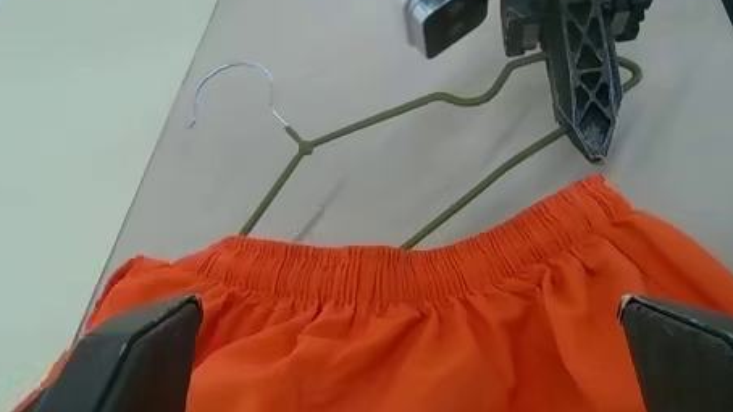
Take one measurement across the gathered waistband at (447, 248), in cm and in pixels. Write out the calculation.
True size: about 17.6 cm
Opposite edges: (229, 285), (610, 222)
Size in the image = sqrt((610 - 229)^2 + (285 - 222)^2) = 386 px
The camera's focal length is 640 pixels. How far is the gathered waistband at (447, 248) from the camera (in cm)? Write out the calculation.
Depth = focal length * true size / size in the image = 640 * 17.6 / 386 = 29.2 cm
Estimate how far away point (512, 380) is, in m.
0.25
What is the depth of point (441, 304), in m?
0.29
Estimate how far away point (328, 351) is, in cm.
27.7
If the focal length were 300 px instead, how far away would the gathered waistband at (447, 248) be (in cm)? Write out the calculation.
Depth = focal length * true size / size in the image = 300 * 17.6 / 386 = 13.7 cm
